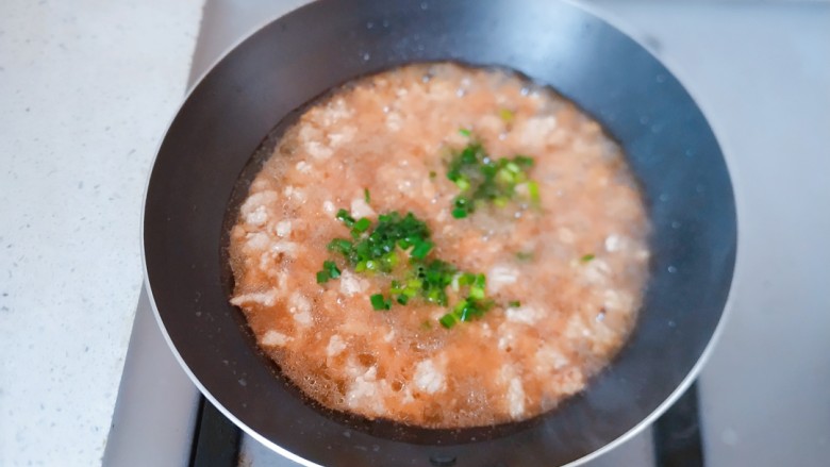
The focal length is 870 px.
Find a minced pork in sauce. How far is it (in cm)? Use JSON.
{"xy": [498, 236], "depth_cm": 45.0}
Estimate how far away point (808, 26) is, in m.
0.52
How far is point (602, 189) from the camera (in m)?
0.47
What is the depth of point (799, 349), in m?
0.44
